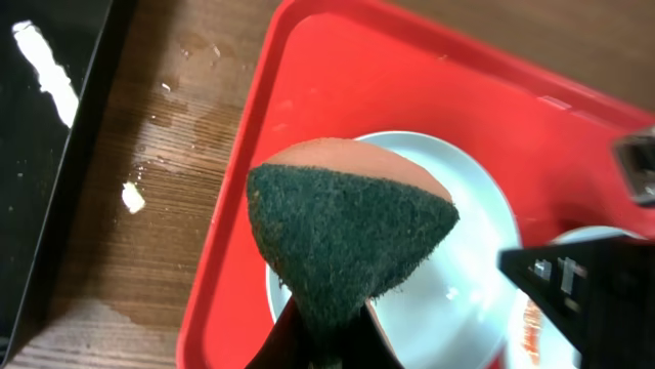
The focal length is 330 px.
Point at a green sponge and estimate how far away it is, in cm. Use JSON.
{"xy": [349, 229], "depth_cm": 7.2}
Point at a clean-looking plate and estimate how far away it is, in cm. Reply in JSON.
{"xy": [444, 312], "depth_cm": 25.3}
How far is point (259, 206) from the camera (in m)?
0.07
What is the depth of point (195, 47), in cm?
22.5
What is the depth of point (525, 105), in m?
0.28
